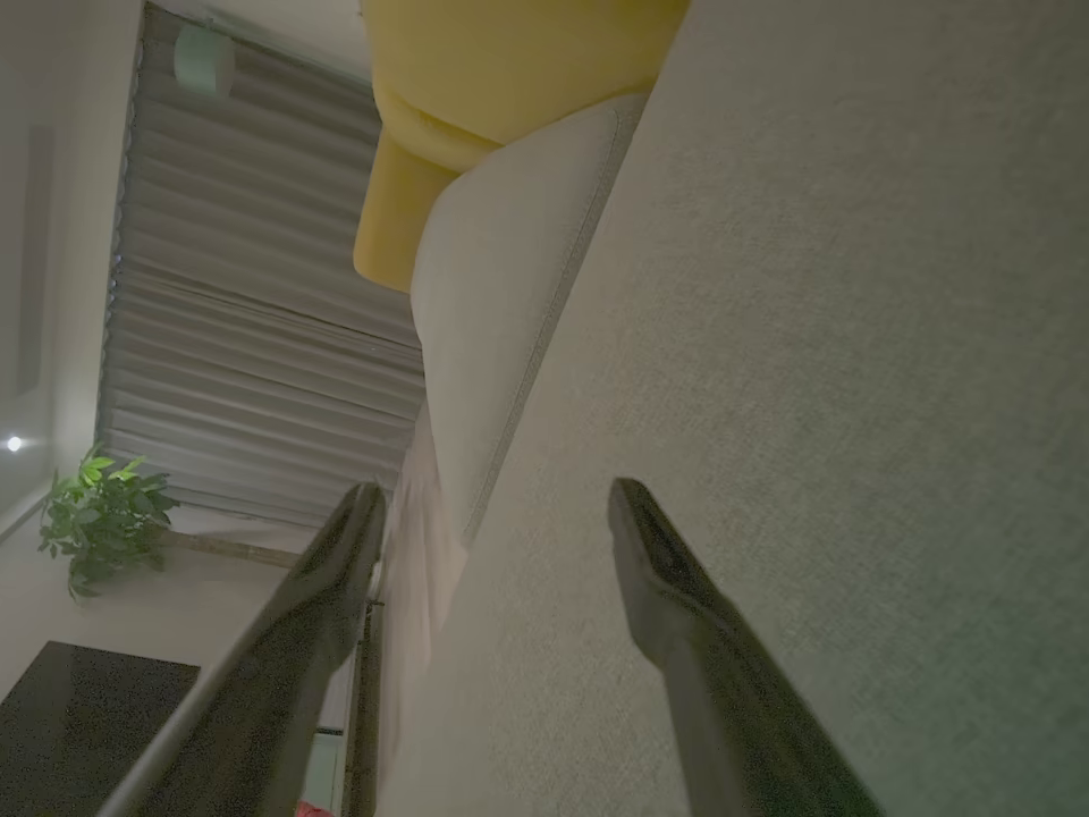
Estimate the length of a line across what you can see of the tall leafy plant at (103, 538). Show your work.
Real size ≈ 72.9 cm
Opposite edges: (90, 595), (119, 468)
Size in the image = √((119 − 90)² + (595 − 468)²) = 130 px
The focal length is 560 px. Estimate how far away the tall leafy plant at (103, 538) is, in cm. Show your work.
Distance = focal length × real size ÷ size in the image = 560 × 72.9 ÷ 130 = 314.0 cm
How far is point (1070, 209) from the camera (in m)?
0.110
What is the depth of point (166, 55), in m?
3.009
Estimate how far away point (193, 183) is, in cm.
326.2
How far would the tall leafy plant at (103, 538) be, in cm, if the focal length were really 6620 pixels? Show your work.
Distance = focal length × real size ÷ size in the image = 6620 × 72.9 ÷ 130 = 3712.3 cm
